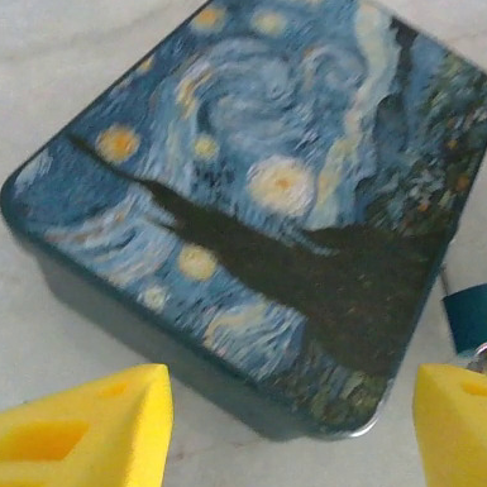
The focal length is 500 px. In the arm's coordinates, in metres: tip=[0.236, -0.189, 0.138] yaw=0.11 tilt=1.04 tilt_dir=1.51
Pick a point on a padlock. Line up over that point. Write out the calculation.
Padlock: pixel (472, 316)
Going straight down, the gripper lands at: (204, 453)
Gap right in the picture: about 0.097 m
Gap up in the picture: about 0.048 m
Picture right, in the arm's axes = (cos(yaw), sin(yaw)) = (cos(0.11), sin(0.11)) = (0.994, 0.110)
Picture up, in the arm's axes = (-sin(yaw), cos(yaw)) = (-0.110, 0.994)
Move = gap right * picture right + gap up * picture up = 0.097 * (0.994, 0.110) + 0.048 * (-0.110, 0.994) = (0.091, 0.058) m
Target = tip + move = (0.236, -0.189) + (0.091, 0.058) = (0.327, -0.131) m
Length of the move = sqrt(0.091^2 + 0.058^2) = 0.108 m
Already lined up (within 0.02 m)? 0.108 >= 0.02, so no
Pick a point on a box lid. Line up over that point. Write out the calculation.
Box lid: pixel (272, 163)
Going straight down, the gripper lands at: (204, 453)
Gap right in the picture: about 0.005 m
Gap up in the picture: about 0.084 m
Picture right, in the arm's axes = (cos(yaw), sin(yaw)) = (cos(0.11), sin(0.11)) = (0.994, 0.110)
Picture up, in the arm's axes = (-sin(yaw), cos(yaw)) = (-0.110, 0.994)
Move = gap right * picture right + gap up * picture up = 0.005 * (0.994, 0.110) + 0.084 * (-0.110, 0.994) = (-0.004, 0.084) m
Target = tip + move = (0.236, -0.189) + (-0.004, 0.084) = (0.232, -0.105) m
Length of the move = sqrt((-0.004)^2 + 0.084^2) = 0.084 m
Already lined up (within 0.02 m)? 0.084 >= 0.02, so no
